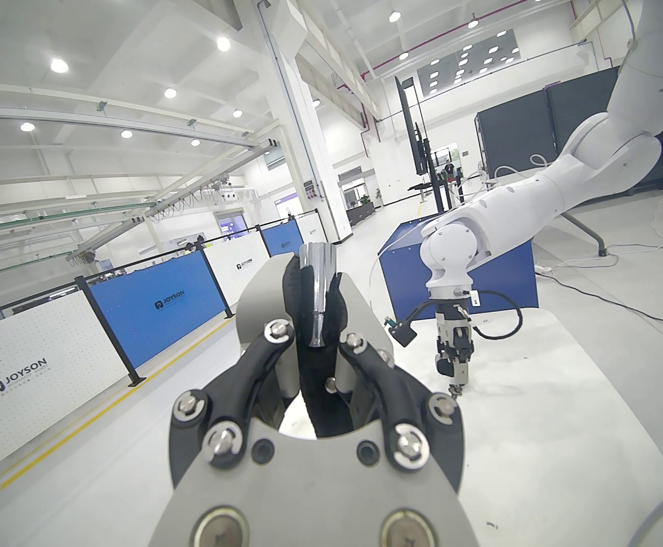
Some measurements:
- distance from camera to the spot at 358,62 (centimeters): 650
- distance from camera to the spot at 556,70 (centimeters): 482
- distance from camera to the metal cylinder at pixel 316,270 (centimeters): 12
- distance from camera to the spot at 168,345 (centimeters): 289
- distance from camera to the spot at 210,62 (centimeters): 443
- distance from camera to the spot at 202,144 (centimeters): 569
